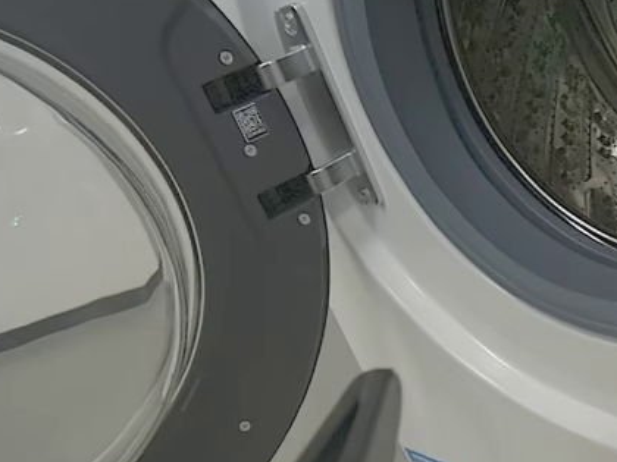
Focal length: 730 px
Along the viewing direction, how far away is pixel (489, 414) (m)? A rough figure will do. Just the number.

0.50

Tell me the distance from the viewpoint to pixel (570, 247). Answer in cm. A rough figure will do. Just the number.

44

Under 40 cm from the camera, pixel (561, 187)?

no

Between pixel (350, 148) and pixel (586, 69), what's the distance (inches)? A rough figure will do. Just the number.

9

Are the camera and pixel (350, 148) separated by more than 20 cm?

yes

